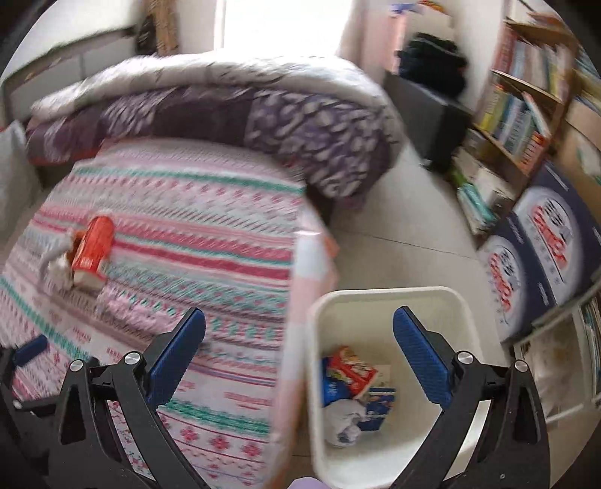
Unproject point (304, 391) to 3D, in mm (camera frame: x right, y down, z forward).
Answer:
(3, 137, 189)

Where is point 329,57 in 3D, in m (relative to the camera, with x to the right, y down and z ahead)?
(0.190, -1.256, 1.159)

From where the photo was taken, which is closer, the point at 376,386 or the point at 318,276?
the point at 318,276

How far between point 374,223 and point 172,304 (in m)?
0.654

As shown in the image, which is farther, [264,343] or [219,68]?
[219,68]

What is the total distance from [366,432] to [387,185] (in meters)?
0.866

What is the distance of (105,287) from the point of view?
209 millimetres

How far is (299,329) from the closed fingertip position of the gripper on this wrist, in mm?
102

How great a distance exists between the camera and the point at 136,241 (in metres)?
0.257

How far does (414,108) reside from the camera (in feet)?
3.663

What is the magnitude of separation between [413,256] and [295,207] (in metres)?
0.497

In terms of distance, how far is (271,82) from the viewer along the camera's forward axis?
17.24 inches

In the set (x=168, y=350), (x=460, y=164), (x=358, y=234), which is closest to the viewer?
(x=168, y=350)

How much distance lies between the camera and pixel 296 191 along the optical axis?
0.351 metres

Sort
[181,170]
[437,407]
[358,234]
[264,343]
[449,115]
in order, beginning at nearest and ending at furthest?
1. [264,343]
2. [437,407]
3. [181,170]
4. [358,234]
5. [449,115]

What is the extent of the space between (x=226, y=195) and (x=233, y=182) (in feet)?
0.096

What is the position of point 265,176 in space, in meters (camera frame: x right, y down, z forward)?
(-0.058, -0.115, 0.369)

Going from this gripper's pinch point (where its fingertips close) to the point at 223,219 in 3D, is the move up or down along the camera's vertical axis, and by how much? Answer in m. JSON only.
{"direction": "up", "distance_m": 0.071}

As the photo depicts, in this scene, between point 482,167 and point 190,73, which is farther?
point 482,167

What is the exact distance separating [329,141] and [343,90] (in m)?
0.152

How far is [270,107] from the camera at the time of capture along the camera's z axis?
1.397 ft

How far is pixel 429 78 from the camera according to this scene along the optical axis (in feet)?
3.540

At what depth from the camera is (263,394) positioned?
0.174m

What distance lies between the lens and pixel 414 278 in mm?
610

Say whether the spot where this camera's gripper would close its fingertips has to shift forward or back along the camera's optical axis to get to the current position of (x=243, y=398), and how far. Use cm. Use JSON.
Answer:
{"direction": "forward", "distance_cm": 4.0}

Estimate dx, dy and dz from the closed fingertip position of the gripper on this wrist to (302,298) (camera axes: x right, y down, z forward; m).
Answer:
(0.001, 0.019, 0.114)

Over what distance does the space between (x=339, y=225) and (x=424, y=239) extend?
1.005ft
